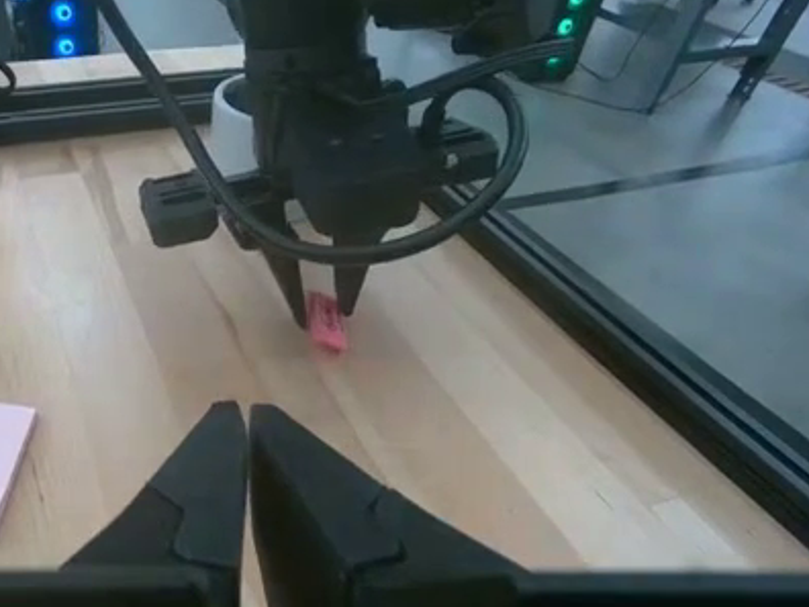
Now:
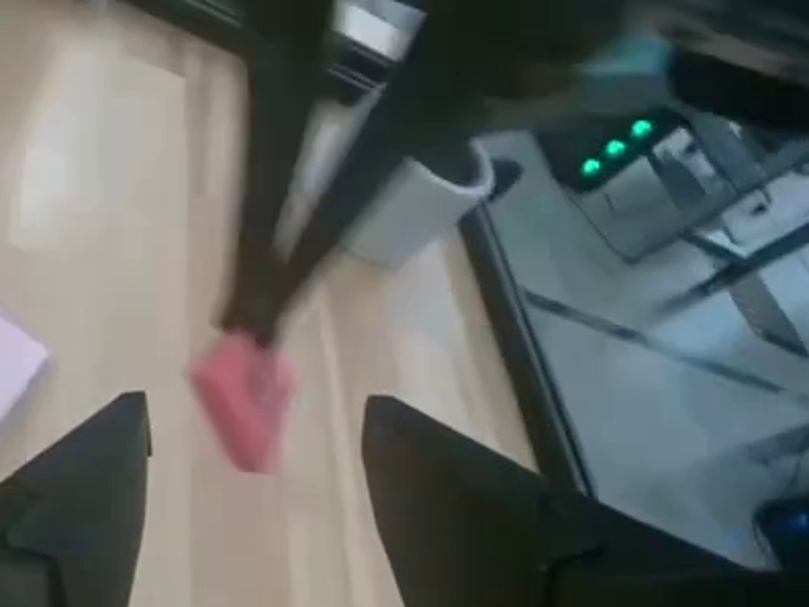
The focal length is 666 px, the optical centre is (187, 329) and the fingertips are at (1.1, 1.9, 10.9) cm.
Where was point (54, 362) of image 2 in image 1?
[44, 415]
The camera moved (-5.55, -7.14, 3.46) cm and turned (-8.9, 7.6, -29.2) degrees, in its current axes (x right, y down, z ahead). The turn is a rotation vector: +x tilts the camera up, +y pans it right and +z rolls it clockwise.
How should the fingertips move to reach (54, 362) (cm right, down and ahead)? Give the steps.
In image 1: (44, 415)
Lens distortion: small
With the camera's turn undone = (44, 415) rotated by (8.9, -7.6, 29.2) degrees = (-47, 210)
Disparity in y = 210 - 362 = -152 px
Pixels from centre = 210 - 329 = -119 px
Depth = (focal length * move down - pixels from centre * move ahead) / disparity = (666 * (-7.14) - (-119) * 3.46) / (-152) = (-4755.24 - (-411.74)) / (-152) = -4343.5 / (-152) = 28.6 cm
Right of the camera = (x - centre x) * depth / focal length = (54 - 187) * 28.6 / 666 = -5.7 cm
Down from the camera = (y - centre y) * depth / focal length = (362 - 329) * 28.6 / 666 = 1.4 cm
From the fingertips = (right, down, depth) - fingertips = (-5.7, 1.4, 28.6) - (1.1, 1.9, 10.9) = (-6.8, -0.5, 17.7) cm
Would the fingertips close on that exact spot? no
